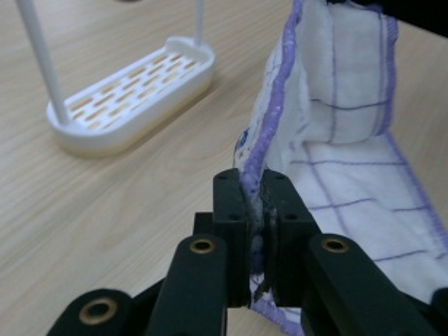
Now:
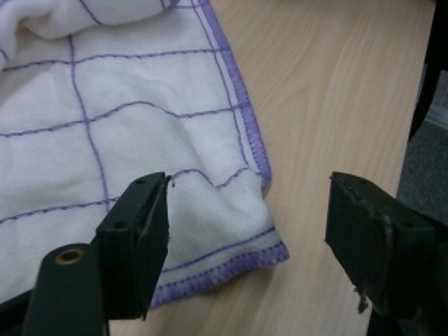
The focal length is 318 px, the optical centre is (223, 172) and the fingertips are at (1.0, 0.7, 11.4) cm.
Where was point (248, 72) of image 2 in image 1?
[423, 182]
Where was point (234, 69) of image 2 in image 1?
[414, 179]
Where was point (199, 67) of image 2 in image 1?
[390, 175]
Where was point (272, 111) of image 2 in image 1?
[446, 212]
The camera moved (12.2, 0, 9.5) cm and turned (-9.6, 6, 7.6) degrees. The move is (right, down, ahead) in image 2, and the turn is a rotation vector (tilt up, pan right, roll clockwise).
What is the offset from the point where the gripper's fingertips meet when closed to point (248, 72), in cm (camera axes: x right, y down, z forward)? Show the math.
Match in image 1: (423, 182)
Lens distortion: small
Corrected for the turn = (423, 182) rotated by (9.6, -6, -7.6) degrees = (378, 106)
Shift in x = 378 - 248 = 130 px
Pixels from centre = 378 - 223 = 155 px
Depth = (focal length * move right - pixels from centre * move ahead) / shift = (318 * 12.2 - 155 * 9.5) / 130 = (3879.6 - 1472.5) / 130 = 2407.1 / 130 = 18.5 cm
Right of the camera = (x - centre x) * depth / focal length = (248 - 223) * 18.5 / 318 = 1.5 cm
Down from the camera = (y - centre y) * depth / focal length = (72 - 172) * 18.5 / 318 = -5.8 cm
From the fingertips = (right, down, depth) - fingertips = (1.5, -5.8, 18.5) - (1.0, 0.7, 11.4) = (0.5, -6.5, 7.1) cm
Between the fingers? no
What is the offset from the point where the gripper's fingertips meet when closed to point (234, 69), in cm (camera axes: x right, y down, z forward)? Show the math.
Match in image 1: (414, 179)
Lens distortion: small
Corrected for the turn = (414, 179) rotated by (9.6, -6, -7.6) degrees = (370, 104)
Shift in x = 370 - 234 = 136 px
Pixels from centre = 370 - 223 = 147 px
Depth = (focal length * move right - pixels from centre * move ahead) / shift = (318 * 12.2 - 147 * 9.5) / 136 = (3879.6 - 1396.5) / 136 = 2483.1 / 136 = 18.3 cm
Right of the camera = (x - centre x) * depth / focal length = (234 - 223) * 18.3 / 318 = 0.6 cm
Down from the camera = (y - centre y) * depth / focal length = (69 - 172) * 18.3 / 318 = -5.9 cm
From the fingertips = (right, down, depth) - fingertips = (0.6, -5.9, 18.3) - (1.0, 0.7, 11.4) = (-0.4, -6.6, 6.9) cm
Between the fingers? no
